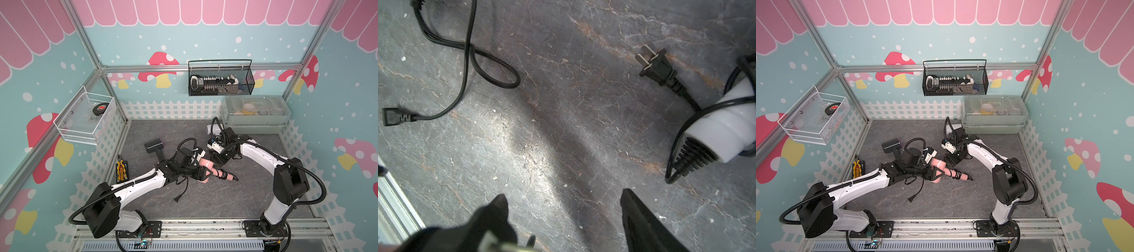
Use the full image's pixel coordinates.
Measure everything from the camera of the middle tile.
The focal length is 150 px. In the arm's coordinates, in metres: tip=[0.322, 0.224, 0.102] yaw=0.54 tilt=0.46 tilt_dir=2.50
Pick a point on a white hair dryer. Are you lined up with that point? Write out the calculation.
White hair dryer: pixel (729, 126)
Spot straight below the gripper: (575, 161)
Error right in the picture ≈ 0.121 m
Error up in the picture ≈ 0.046 m
Picture right, in the arm's axes = (cos(yaw), sin(yaw)) = (cos(0.54), sin(0.54)) = (0.858, 0.514)
Picture up, in the arm's axes = (-sin(yaw), cos(yaw)) = (-0.514, 0.858)
Move = error right × picture right + error up × picture up = 0.121 × (0.858, 0.514) + 0.046 × (-0.514, 0.858) = (0.080, 0.102) m
Goal = tip + move = (0.322, 0.224) + (0.080, 0.102) = (0.402, 0.326) m
Distance to move = √(0.080² + 0.102²) = 0.130 m
Lined up (within 0.02 m)? 0.130 ≥ 0.02, so no
